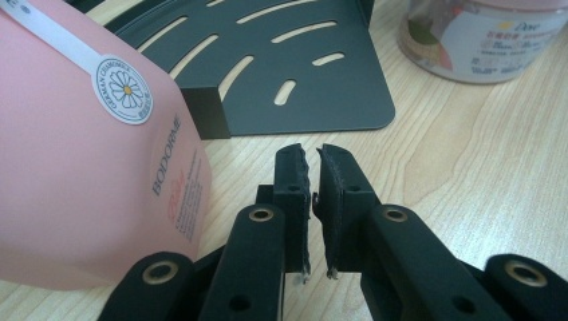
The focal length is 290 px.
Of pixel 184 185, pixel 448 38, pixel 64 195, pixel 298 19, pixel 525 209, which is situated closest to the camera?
pixel 64 195

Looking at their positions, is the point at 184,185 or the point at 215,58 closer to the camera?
the point at 184,185

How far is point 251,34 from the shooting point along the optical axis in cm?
22.7

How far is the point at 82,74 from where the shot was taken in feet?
0.212

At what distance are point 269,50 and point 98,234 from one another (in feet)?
0.589

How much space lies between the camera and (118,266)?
3.03 inches

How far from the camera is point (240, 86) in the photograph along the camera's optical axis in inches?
7.67

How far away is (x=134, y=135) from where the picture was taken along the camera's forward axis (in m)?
0.074

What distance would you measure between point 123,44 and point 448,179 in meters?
0.156

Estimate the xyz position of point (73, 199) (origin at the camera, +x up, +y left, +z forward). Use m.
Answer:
(-0.009, 0.047, 0.065)

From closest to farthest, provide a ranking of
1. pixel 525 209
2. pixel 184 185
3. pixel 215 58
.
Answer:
1. pixel 184 185
2. pixel 525 209
3. pixel 215 58

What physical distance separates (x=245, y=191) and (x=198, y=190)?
0.033 meters

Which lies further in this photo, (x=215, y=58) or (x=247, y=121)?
(x=215, y=58)

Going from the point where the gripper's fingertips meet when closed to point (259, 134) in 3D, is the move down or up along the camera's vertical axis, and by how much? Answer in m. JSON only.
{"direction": "up", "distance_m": 0.023}

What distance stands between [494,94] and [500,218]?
91 millimetres

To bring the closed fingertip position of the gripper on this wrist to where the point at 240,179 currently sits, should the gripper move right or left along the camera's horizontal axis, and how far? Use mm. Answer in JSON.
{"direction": "left", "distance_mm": 33}

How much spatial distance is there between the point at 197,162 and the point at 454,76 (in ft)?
0.571

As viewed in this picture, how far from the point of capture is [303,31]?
22.8 cm

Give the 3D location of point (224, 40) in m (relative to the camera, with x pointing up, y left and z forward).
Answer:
(0.093, 0.046, 0.224)

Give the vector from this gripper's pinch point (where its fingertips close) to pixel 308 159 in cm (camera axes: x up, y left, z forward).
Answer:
(0.8, -0.4, 4.8)

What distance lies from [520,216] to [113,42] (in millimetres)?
183

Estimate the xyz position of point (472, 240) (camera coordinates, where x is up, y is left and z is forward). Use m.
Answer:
(-0.037, -0.088, 0.135)

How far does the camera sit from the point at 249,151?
166 millimetres

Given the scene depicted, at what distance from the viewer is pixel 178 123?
0.101 metres

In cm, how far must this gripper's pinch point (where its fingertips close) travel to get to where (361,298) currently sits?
5.7

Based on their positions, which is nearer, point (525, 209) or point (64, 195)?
point (64, 195)

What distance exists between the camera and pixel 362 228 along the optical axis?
0.242 ft
